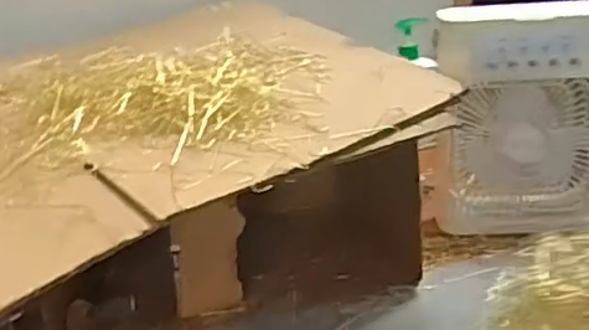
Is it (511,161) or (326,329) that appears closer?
(326,329)

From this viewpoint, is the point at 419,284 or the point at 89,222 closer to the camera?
the point at 89,222

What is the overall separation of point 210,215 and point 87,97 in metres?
0.15

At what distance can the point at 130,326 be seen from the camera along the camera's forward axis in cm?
72.9

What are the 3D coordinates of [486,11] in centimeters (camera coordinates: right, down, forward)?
(20.7, -16.5, 79.3)

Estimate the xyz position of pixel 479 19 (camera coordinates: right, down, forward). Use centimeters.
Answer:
(19.8, -15.6, 78.9)

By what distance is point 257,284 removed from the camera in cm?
77.6

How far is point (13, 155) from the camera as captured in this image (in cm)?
55.5

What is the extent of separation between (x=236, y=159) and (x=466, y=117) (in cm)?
36.2

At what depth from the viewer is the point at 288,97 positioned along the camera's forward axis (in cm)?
65.2

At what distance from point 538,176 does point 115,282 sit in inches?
20.05

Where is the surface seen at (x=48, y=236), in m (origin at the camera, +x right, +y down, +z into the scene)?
(-0.156, 0.045, 0.472)

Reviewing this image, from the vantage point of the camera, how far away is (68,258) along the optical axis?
0.45 m

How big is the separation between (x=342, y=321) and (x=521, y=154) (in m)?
0.33

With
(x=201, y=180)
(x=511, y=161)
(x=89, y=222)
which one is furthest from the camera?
(x=511, y=161)

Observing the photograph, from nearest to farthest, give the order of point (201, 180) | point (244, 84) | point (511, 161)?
point (201, 180), point (244, 84), point (511, 161)

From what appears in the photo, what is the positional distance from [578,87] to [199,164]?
50.3cm

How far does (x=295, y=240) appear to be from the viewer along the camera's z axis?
0.89 m

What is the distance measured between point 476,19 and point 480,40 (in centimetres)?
2.3

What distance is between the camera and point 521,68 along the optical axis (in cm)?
80.3

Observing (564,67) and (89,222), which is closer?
(89,222)

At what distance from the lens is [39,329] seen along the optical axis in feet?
2.25

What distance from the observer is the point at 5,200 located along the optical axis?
1.676 feet
